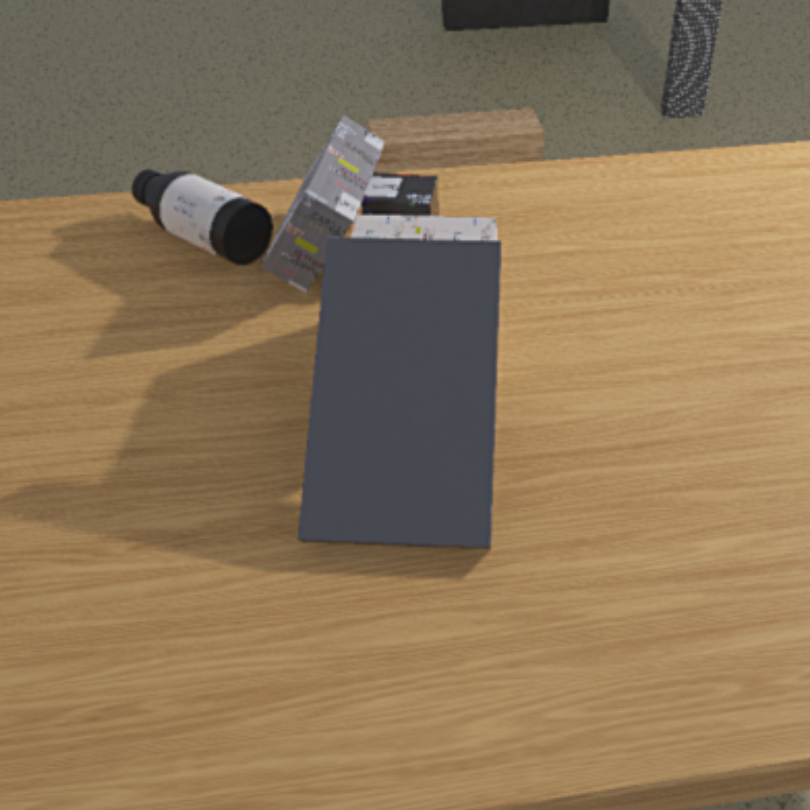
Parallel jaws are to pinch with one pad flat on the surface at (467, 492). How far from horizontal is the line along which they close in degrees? 57
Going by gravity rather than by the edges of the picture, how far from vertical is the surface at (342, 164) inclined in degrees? 57
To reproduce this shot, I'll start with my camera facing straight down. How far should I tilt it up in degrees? 47
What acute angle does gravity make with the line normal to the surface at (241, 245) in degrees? 90
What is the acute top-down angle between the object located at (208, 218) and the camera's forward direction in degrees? 47
